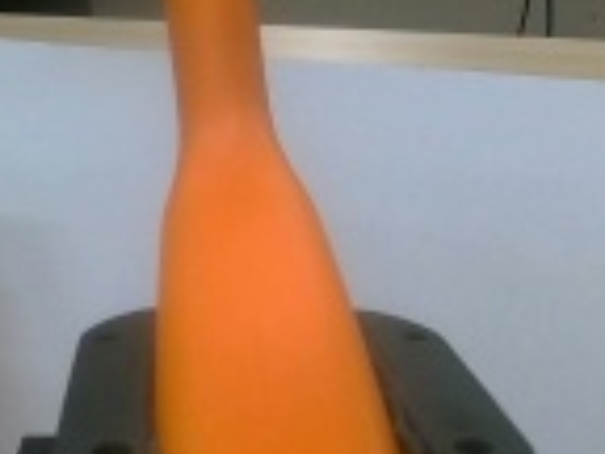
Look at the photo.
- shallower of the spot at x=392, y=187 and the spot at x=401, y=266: the spot at x=401, y=266
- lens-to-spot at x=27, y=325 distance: 262 mm
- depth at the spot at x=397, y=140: 351 mm
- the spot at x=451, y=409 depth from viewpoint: 89 mm
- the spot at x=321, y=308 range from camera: 101 mm
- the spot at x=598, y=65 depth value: 446 mm
